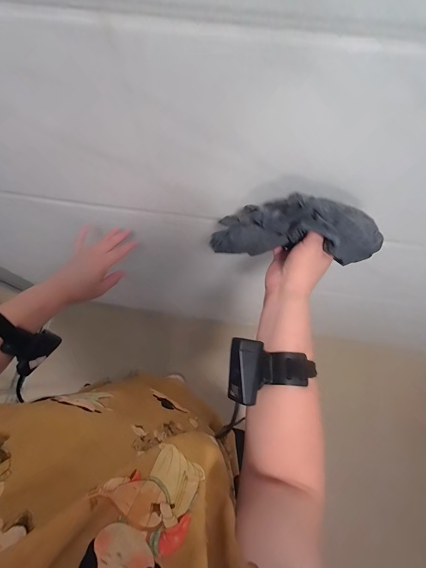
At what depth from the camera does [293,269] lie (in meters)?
0.34

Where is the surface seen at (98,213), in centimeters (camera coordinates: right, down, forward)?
(-23.1, -14.2, 55.2)

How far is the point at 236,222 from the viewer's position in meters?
0.39

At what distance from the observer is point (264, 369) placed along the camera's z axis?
0.31 m

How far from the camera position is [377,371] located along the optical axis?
1.95 metres

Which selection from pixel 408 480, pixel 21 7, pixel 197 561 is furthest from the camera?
pixel 408 480

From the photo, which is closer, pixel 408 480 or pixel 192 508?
pixel 192 508

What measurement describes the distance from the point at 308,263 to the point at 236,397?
0.585 feet

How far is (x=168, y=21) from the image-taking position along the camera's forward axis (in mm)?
231

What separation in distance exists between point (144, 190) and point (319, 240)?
30.5cm

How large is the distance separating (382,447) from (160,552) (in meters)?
2.12

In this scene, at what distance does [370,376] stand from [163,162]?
2.20 metres

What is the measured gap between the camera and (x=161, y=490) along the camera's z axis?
0.20 m

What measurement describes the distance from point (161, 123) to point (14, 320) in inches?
12.96

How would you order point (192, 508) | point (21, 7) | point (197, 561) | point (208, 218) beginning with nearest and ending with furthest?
point (197, 561)
point (192, 508)
point (21, 7)
point (208, 218)

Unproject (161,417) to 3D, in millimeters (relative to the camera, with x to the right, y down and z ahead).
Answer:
(-63, 164, 337)

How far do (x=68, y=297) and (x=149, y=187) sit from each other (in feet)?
0.73

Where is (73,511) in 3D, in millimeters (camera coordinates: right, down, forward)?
(-80, 130, 157)

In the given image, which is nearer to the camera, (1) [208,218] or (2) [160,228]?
(1) [208,218]

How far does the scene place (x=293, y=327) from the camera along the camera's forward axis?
0.32 metres

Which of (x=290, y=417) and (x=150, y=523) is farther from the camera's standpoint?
(x=290, y=417)

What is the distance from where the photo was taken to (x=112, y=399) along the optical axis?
338 mm

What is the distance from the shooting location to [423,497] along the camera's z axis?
136.6cm
